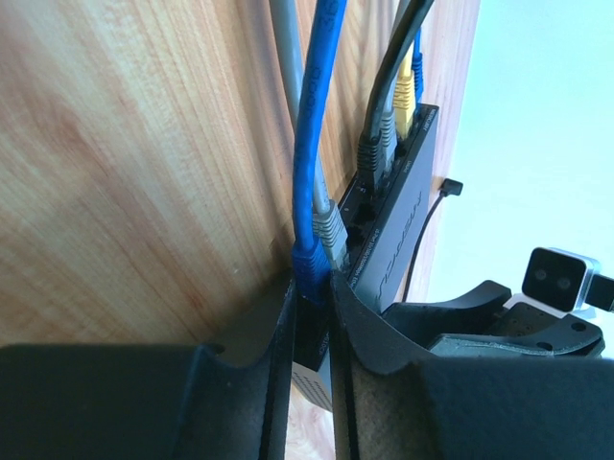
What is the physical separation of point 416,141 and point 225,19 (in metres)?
0.133

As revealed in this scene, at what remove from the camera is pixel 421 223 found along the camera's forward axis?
0.838 ft

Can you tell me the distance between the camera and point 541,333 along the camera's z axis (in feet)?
0.741

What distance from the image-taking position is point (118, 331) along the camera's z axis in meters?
0.080

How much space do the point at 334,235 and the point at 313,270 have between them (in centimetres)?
1.8

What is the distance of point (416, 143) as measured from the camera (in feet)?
0.636

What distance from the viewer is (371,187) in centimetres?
17.0

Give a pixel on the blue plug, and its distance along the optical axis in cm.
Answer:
[309,264], 12.8 cm

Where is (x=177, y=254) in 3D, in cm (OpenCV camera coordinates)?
(-3.3, 0.5, 9.0)

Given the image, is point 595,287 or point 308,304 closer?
point 308,304

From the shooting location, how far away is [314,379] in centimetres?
14.4

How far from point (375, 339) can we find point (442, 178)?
483 millimetres

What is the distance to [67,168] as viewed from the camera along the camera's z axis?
0.061 m

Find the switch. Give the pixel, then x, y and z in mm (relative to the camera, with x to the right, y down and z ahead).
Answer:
(402, 220), at (47, -6, 199)

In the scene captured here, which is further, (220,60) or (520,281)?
(520,281)

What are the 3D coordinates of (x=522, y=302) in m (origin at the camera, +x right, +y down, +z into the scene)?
(0.154, 0.051, 0.274)

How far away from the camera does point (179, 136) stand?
0.081m

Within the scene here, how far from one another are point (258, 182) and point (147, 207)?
0.134 feet

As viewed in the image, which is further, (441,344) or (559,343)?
(559,343)
